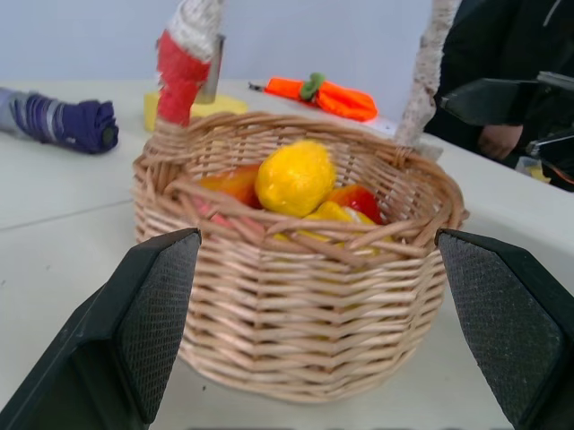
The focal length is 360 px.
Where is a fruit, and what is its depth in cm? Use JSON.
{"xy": [298, 175], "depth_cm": 23.4}
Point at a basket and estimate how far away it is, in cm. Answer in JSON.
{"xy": [300, 317], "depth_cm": 15.5}
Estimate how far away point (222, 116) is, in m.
0.274
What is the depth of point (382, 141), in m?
0.281
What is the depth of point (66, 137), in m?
0.364
